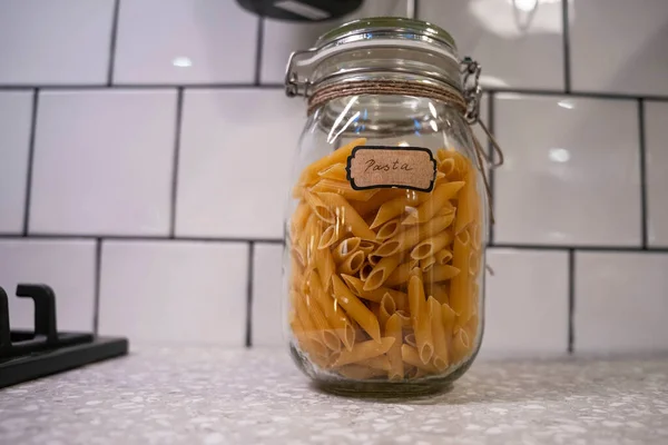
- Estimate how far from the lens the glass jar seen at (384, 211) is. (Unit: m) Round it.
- around 0.38 m
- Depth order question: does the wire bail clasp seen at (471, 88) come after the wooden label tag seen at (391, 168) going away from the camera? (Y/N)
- Y
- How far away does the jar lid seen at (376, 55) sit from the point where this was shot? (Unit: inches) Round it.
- around 16 in
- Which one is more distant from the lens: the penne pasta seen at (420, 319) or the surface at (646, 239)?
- the surface at (646, 239)
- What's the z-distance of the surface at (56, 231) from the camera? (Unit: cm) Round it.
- around 57 cm
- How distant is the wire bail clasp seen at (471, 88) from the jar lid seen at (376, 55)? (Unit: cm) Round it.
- around 8 cm
